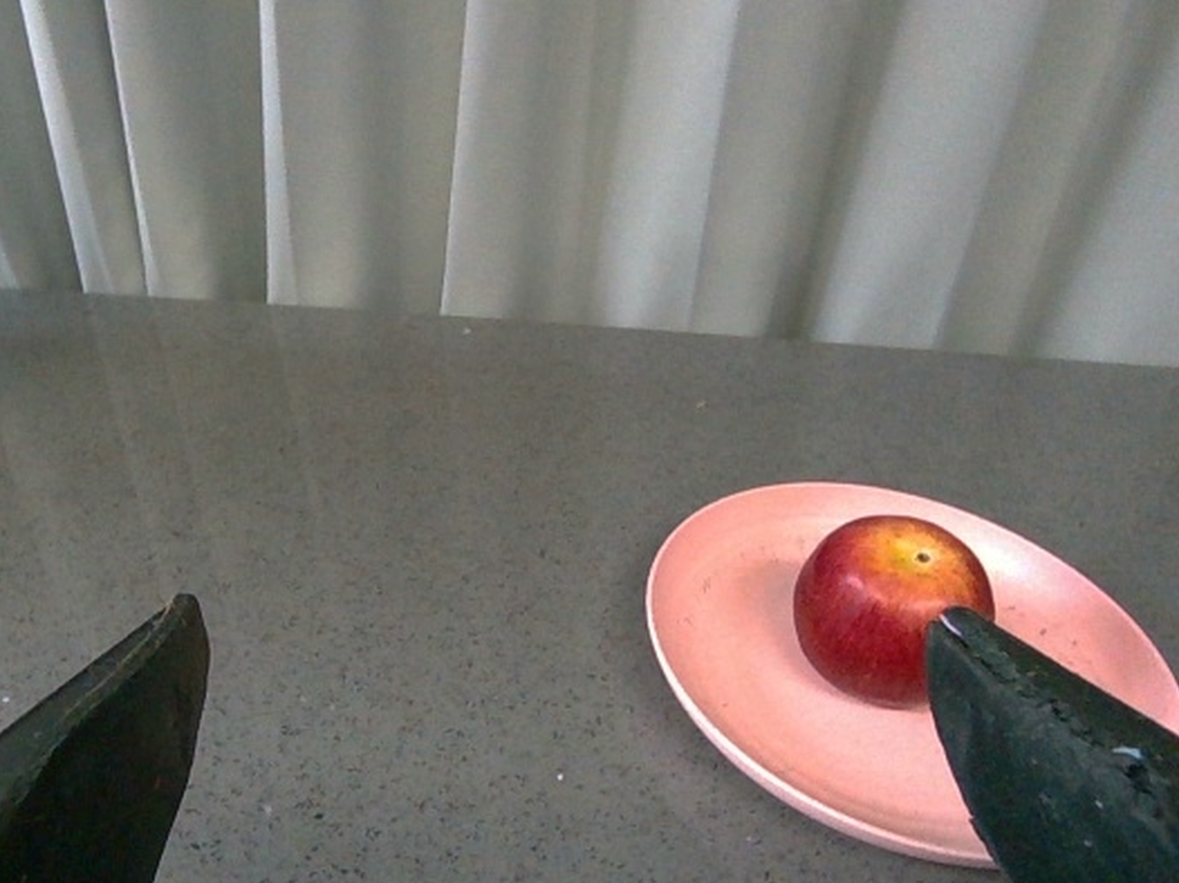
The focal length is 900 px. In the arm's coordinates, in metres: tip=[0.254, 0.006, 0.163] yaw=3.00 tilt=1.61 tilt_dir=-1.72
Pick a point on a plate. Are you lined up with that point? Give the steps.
Plate: pixel (747, 680)
Spot straight below the gripper: below the picture
Error right in the picture ≈ 0.123 m
Error up in the picture ≈ 0.230 m
Picture right, in the arm's axes = (cos(yaw), sin(yaw)) = (cos(3.00), sin(3.00)) = (-0.990, 0.141)
Picture up, in the arm's axes = (-sin(yaw), cos(yaw)) = (-0.141, -0.990)
Move = error right * picture right + error up * picture up = 0.123 * (-0.990, 0.141) + 0.230 * (-0.141, -0.990) = (-0.154, -0.210) m
Target = tip + move = (0.254, 0.006) + (-0.154, -0.210) = (0.100, -0.204) m
Length of the move = sqrt((-0.154)^2 + (-0.210)^2) = 0.260 m
Lined up (within 0.02 m)? 0.260 >= 0.02, so no
